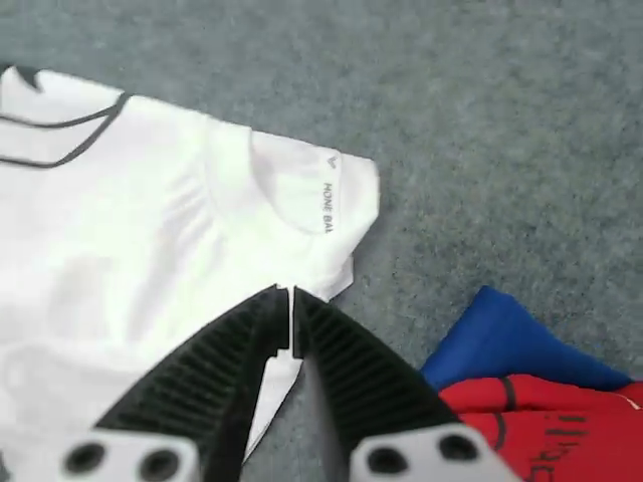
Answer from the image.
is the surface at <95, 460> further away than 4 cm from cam yes
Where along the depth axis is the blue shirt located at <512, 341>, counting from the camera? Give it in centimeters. roughly 21.7 cm
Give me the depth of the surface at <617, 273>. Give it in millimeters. roughly 244 mm
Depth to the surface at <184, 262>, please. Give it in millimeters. roughly 224 mm
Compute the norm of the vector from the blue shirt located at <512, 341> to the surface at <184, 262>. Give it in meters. roughly 0.162 m
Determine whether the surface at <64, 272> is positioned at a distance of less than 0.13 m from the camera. no
